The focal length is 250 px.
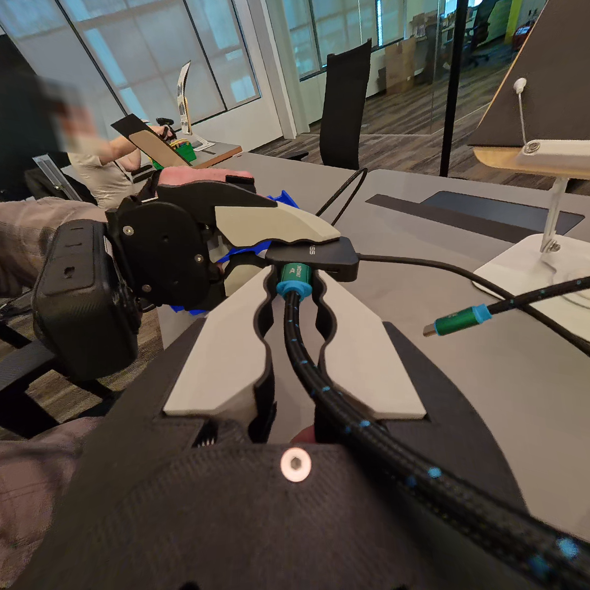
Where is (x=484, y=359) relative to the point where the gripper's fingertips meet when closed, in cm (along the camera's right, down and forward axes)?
(21.9, 8.9, 13.4)

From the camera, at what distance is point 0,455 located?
241 mm

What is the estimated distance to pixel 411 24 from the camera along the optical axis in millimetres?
4624

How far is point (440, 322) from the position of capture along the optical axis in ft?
0.524

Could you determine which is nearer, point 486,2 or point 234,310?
point 234,310

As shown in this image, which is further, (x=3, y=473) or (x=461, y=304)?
(x=461, y=304)

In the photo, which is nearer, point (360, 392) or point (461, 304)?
point (360, 392)

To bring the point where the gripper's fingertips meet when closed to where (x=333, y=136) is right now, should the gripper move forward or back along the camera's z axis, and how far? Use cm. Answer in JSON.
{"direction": "forward", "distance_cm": 107.6}

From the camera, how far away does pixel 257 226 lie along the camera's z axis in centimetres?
16.7

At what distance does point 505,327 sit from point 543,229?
0.762ft

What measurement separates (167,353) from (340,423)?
2.22 inches

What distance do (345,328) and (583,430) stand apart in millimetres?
291

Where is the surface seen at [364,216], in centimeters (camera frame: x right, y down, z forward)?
(16.8, -19.1, 60.1)

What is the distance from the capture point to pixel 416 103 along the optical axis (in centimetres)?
407.7

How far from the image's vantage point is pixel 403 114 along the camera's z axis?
384.5 centimetres

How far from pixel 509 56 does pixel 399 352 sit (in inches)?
293.81

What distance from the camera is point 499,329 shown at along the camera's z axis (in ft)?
1.008

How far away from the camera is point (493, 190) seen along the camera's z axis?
528 mm

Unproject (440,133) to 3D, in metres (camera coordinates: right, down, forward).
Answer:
(1.656, -1.842, 2.818)

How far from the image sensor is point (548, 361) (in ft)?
0.875

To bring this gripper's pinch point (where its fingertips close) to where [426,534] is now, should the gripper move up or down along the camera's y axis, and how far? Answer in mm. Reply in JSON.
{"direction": "down", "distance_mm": 54}

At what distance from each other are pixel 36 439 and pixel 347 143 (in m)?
1.323

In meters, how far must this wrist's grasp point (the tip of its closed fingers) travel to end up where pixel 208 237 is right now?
0.065

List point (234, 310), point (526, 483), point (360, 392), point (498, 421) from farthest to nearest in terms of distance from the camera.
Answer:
point (498, 421) → point (526, 483) → point (234, 310) → point (360, 392)

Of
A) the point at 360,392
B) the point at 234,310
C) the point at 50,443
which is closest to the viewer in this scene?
the point at 360,392

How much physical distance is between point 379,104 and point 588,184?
14.734 feet

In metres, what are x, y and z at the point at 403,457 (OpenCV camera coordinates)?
(0.022, 0.034, 0.051)
